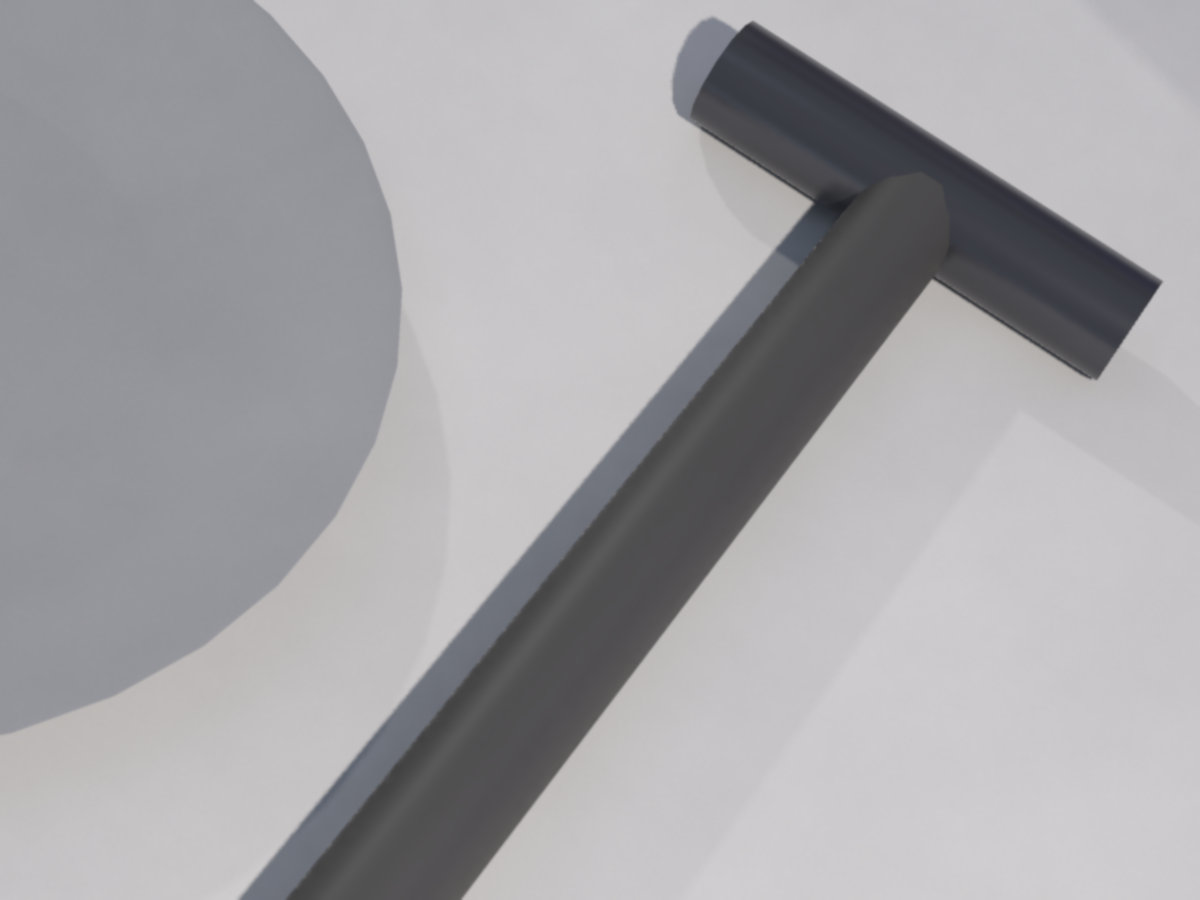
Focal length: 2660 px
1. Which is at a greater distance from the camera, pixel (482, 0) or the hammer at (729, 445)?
pixel (482, 0)
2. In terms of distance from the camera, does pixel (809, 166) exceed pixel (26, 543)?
yes
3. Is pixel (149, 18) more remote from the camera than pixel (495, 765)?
yes
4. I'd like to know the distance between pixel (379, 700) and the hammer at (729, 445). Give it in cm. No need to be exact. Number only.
9
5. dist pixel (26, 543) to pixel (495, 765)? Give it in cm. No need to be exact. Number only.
10
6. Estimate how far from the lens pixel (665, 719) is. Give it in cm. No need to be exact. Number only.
53
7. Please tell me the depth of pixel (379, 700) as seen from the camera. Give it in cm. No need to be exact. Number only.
51
